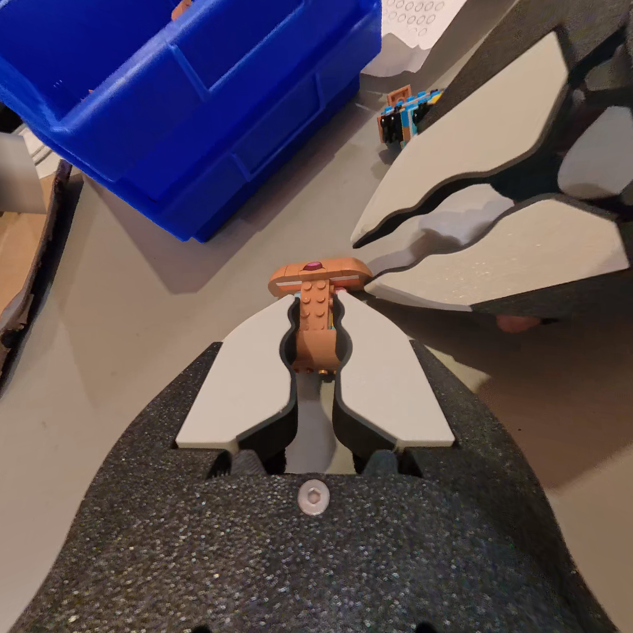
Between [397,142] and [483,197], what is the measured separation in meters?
0.077

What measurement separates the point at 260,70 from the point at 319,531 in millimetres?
203

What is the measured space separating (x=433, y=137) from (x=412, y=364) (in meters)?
0.083

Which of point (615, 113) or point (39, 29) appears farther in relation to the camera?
point (39, 29)

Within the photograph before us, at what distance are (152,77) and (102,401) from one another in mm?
196

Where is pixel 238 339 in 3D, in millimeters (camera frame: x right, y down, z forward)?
(-28, 8, 96)

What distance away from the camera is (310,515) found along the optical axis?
1.87 inches

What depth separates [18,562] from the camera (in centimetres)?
16.3

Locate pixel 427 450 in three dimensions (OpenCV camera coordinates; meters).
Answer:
(0.026, 0.031, 0.062)

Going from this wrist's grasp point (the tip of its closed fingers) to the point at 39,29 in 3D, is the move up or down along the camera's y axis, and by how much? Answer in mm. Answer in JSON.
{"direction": "up", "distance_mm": 261}

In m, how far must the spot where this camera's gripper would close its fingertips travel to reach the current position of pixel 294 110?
0.133

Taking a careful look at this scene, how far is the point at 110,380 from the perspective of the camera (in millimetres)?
192

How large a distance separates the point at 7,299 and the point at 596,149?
41.6cm

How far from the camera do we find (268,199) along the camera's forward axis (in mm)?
212

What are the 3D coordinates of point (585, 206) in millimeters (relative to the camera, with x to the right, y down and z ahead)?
(76, -31, 75)

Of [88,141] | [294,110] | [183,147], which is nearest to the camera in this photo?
[88,141]

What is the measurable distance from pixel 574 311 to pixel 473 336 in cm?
5.9

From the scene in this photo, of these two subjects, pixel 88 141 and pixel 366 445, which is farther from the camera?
pixel 88 141

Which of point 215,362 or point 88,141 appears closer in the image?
point 215,362

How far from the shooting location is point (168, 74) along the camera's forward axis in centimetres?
12.0

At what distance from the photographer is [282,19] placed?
0.137 meters

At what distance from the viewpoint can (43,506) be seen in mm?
171

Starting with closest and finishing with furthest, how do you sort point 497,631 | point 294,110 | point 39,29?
point 497,631 → point 294,110 → point 39,29

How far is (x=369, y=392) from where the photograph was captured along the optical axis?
0.075 meters

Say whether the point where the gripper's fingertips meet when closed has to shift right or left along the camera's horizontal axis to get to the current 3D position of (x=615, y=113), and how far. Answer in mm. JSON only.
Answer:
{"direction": "right", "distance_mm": 87}

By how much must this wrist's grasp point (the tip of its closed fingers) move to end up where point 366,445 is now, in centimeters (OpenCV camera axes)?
(1.4, 4.3, -7.5)

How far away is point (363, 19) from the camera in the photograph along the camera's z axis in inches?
6.76
